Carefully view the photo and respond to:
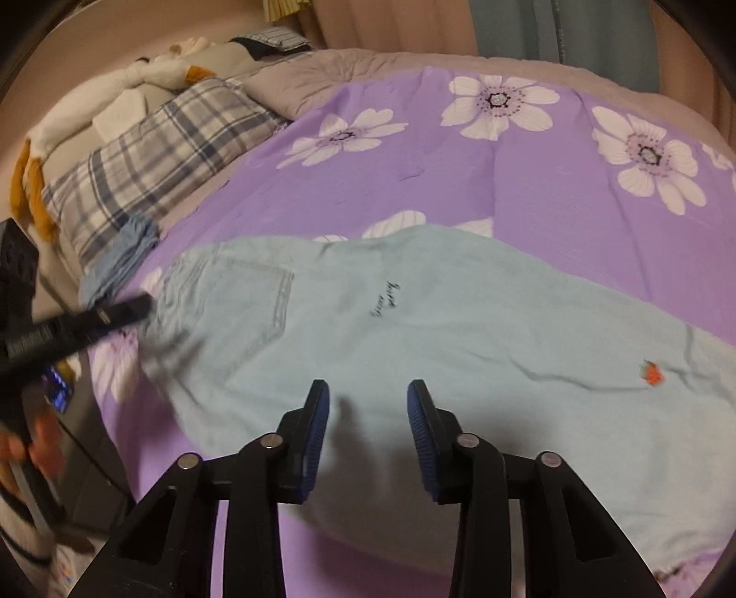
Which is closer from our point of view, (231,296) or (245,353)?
(245,353)

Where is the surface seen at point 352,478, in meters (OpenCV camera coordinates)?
(-0.008, 0.085, 0.130)

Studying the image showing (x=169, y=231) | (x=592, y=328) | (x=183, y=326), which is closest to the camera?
(x=592, y=328)

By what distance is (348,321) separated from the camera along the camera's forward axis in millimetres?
186

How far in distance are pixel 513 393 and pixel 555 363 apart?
34 mm

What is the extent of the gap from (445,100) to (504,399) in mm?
565

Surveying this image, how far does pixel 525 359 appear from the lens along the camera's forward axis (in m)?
0.144

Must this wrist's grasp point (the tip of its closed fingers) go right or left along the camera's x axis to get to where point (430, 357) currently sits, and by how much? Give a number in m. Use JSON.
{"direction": "right", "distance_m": 0.035}

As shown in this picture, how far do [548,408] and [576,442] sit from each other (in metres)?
0.027

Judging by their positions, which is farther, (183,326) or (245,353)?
(183,326)

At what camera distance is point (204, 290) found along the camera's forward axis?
234 millimetres

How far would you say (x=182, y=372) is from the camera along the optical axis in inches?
7.82

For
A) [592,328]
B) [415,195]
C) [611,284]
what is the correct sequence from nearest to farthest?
[592,328]
[611,284]
[415,195]

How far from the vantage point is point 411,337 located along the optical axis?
0.169 metres

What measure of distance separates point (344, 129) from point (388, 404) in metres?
0.592

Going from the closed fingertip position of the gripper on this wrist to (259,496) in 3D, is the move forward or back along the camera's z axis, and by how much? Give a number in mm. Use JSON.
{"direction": "back", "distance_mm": 74}

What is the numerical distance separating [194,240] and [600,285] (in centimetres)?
50.2

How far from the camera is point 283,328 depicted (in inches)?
7.33

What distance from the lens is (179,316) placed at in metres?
0.227

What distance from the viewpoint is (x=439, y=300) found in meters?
0.176

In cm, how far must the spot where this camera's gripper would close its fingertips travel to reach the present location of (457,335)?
6.6

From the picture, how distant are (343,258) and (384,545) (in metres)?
0.194

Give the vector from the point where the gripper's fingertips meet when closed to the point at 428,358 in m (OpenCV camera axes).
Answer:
(0.034, -0.012, 0.031)

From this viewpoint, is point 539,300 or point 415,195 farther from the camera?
point 415,195

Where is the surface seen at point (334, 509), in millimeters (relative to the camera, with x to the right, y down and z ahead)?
(-17, 101, 121)

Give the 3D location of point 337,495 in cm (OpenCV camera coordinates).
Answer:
(-1.5, 9.4, 12.6)

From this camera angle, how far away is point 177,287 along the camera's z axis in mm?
241
